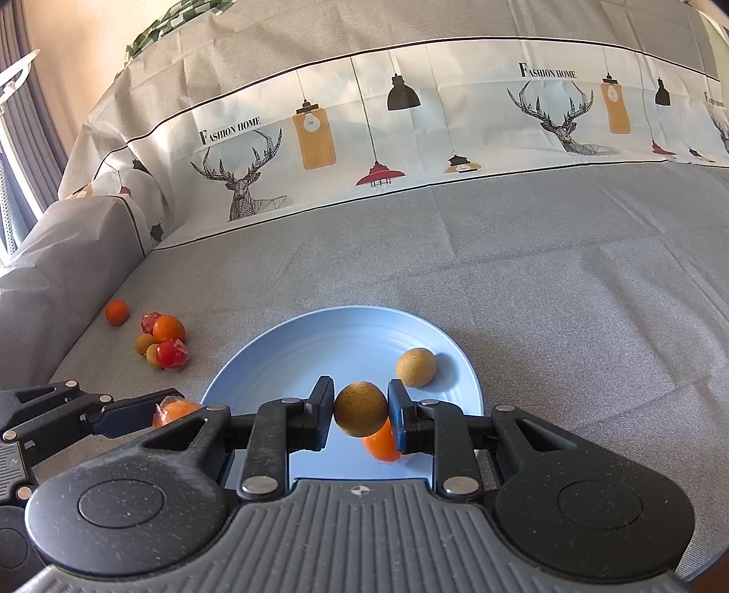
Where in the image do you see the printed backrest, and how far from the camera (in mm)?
[364, 137], 544 mm

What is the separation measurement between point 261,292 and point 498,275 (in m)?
0.26

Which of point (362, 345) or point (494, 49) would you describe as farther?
point (494, 49)

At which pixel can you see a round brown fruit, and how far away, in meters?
(361,408), 0.126 meters

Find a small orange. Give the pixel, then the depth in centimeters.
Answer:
(382,442), 17.9 centimeters

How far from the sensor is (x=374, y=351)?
0.27 metres

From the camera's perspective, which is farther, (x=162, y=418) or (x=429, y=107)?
(x=429, y=107)

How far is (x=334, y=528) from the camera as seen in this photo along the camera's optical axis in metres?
0.04

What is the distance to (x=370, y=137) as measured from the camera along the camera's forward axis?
543 mm

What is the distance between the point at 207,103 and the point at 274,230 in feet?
1.04

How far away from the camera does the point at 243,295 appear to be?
381 mm

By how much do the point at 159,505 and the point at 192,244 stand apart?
56.6 cm

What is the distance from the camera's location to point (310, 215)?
0.49 metres

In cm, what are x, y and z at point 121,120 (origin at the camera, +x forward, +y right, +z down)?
(50.7, -50.4, -39.2)

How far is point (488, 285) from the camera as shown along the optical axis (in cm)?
30.1

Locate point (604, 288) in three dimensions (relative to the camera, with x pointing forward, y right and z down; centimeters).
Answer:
(25.6, 22.4, -1.6)

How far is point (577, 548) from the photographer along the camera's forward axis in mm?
35

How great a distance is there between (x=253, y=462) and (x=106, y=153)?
804 millimetres

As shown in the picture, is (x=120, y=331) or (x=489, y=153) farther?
(x=489, y=153)

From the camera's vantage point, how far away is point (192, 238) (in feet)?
1.79

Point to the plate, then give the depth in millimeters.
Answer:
[319,346], 279 millimeters
